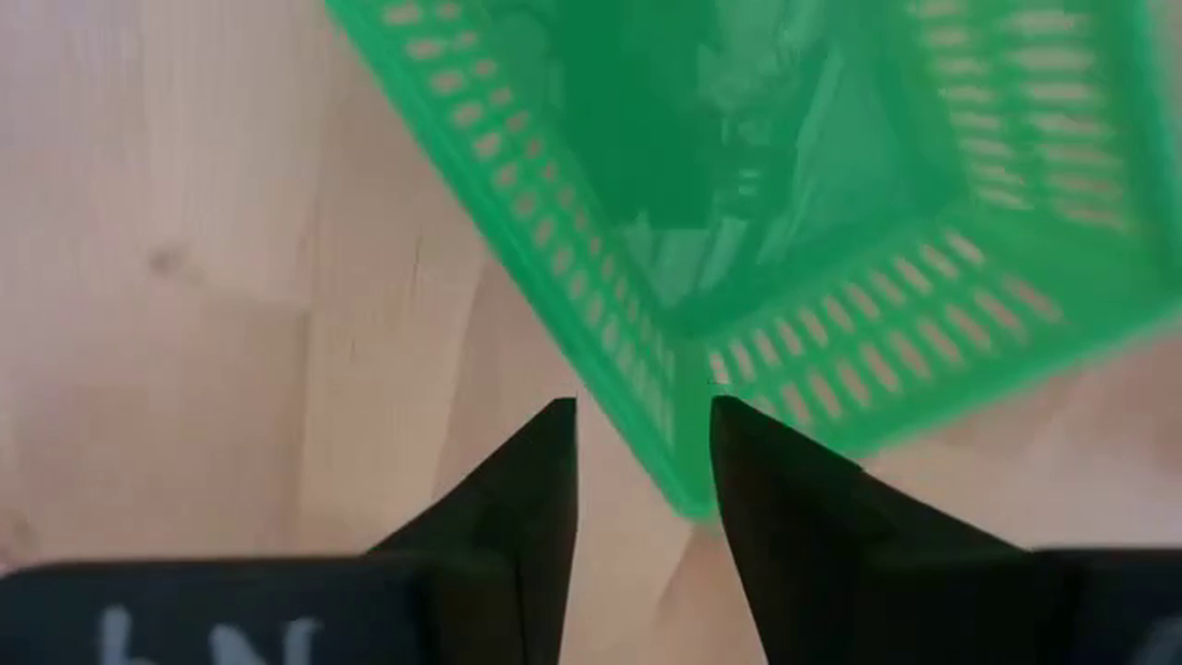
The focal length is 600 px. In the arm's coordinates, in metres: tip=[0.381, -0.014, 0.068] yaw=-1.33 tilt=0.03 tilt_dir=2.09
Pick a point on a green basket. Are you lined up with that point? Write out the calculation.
Green basket: pixel (822, 204)
Going straight down, the gripper lands at: (637, 339)
Error right in the image: about 0.053 m
Error up in the image: about 0.030 m
Image right, in the arm's axes = (cos(yaw), sin(yaw)) = (cos(-1.33), sin(-1.33)) = (0.238, -0.971)
Image up, in the arm's axes = (-sin(yaw), cos(yaw)) = (0.971, 0.238)
Move = error right * image right + error up * image up = 0.053 * (0.238, -0.971) + 0.030 * (0.971, 0.238) = (0.042, -0.044) m
New position = tip + move = (0.381, -0.014) + (0.042, -0.044) = (0.423, -0.058) m
Distance to move = sqrt(0.042^2 + (-0.044)^2) = 0.061 m
Lined up (within 0.02 m)? 0.061 >= 0.02, so no
